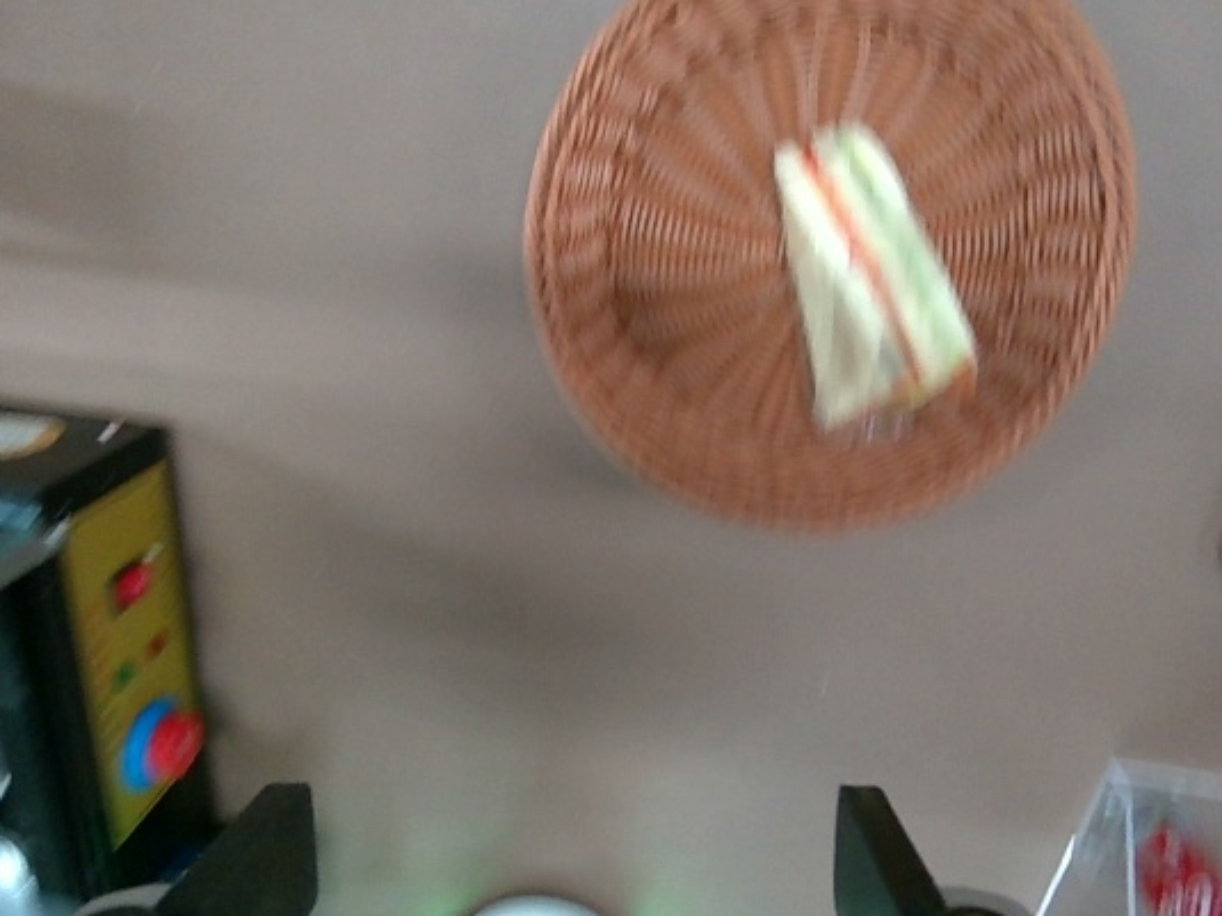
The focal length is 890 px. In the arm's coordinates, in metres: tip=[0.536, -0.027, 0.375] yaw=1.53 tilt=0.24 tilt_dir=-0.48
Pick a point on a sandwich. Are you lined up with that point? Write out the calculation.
Sandwich: at (871, 275)
Where the gripper would land: (689, 362)
Gap right in the image: about 0.086 m
Gap up in the image: about 0.059 m
Image right, in the arm's axes = (cos(yaw), sin(yaw)) = (cos(1.53), sin(1.53)) = (0.041, 0.999)
Image up, in the arm's axes = (-sin(yaw), cos(yaw)) = (-0.999, 0.041)
Move = gap right * image right + gap up * image up = 0.086 * (0.041, 0.999) + 0.059 * (-0.999, 0.041) = (-0.055, 0.088) m
Target = tip + move = (0.536, -0.027) + (-0.055, 0.088) = (0.481, 0.061) m
Distance to move = sqrt((-0.055)^2 + 0.088^2) = 0.104 m
Lined up (within 0.02 m)? 0.104 >= 0.02, so no
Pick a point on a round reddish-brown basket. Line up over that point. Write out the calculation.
Round reddish-brown basket: at (642, 298)
Where the gripper would land: (689, 362)
Gap right in the image: about -0.026 m
Gap up in the image: about 0.036 m
Image right, in the arm's axes = (cos(yaw), sin(yaw)) = (cos(1.53), sin(1.53)) = (0.041, 0.999)
Image up, in the arm's axes = (-sin(yaw), cos(yaw)) = (-0.999, 0.041)
Move = gap right * image right + gap up * image up = -0.026 * (0.041, 0.999) + 0.036 * (-0.999, 0.041) = (-0.037, -0.024) m
Target = tip + move = (0.536, -0.027) + (-0.037, -0.024) = (0.499, -0.051) m
Distance to move = sqrt((-0.037)^2 + (-0.024)^2) = 0.044 m
Lined up to begin with (within 0.02 m)? 0.044 >= 0.02, so no
